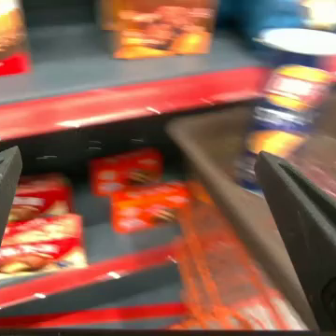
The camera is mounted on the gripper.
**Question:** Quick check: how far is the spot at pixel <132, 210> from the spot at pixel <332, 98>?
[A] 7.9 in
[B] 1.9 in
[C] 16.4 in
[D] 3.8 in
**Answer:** [C]

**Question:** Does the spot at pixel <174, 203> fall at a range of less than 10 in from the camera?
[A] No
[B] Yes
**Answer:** [A]

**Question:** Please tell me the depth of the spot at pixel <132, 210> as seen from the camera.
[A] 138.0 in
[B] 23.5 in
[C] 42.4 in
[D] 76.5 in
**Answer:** [B]

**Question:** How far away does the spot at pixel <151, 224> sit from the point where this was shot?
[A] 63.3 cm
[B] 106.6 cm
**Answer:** [A]

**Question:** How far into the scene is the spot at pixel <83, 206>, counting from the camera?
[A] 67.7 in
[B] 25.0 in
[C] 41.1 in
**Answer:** [B]

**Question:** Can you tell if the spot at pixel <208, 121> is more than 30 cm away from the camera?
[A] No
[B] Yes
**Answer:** [B]

